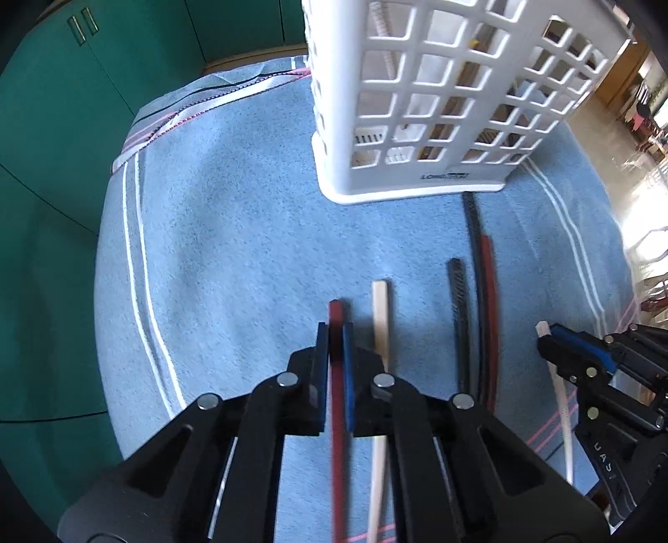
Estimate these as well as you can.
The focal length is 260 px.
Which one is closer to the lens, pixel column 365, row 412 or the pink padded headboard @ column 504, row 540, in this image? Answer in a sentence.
This image doesn't seem to have a pink padded headboard in it.

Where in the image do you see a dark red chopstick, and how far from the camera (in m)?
column 336, row 397, 0.12 m

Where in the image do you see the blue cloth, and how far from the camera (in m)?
column 217, row 259, 0.14 m

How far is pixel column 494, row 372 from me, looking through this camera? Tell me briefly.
Roughly 0.12 m from the viewpoint.

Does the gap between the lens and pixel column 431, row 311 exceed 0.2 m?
no

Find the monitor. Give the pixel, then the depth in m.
No monitor in view, so I can't say.

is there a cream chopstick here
yes

